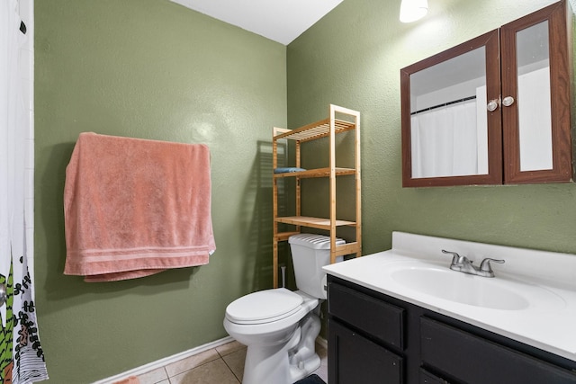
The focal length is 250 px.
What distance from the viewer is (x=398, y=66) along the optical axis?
138 centimetres

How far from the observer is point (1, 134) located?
625 mm

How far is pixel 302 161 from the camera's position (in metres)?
2.07

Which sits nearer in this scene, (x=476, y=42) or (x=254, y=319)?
(x=476, y=42)

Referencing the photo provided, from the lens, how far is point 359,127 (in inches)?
61.4

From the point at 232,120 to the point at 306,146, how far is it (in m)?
0.60

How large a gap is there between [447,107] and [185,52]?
5.37 ft

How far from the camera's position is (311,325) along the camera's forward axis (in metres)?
1.66

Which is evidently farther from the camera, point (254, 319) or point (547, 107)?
point (254, 319)

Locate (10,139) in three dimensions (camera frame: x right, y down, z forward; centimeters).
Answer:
(-77, -14, 71)

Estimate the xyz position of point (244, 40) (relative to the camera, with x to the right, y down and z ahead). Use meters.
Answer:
(-0.34, -1.17, 1.97)

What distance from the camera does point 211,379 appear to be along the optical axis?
1.53 m

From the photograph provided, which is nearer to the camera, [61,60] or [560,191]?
[560,191]

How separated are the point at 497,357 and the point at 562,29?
3.38ft

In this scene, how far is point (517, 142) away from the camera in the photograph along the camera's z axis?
918 mm

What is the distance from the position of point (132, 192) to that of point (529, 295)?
1817 millimetres

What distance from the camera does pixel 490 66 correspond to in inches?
38.2

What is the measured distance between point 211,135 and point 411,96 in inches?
51.0

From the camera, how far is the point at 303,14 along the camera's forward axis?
181 centimetres

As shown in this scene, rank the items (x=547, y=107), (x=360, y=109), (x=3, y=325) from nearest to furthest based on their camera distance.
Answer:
(x=3, y=325)
(x=547, y=107)
(x=360, y=109)

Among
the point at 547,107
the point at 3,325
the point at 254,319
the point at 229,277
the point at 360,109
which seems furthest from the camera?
the point at 229,277

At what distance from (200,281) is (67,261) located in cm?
75

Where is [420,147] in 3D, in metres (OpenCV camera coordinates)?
(0.64, -0.22, 1.23)
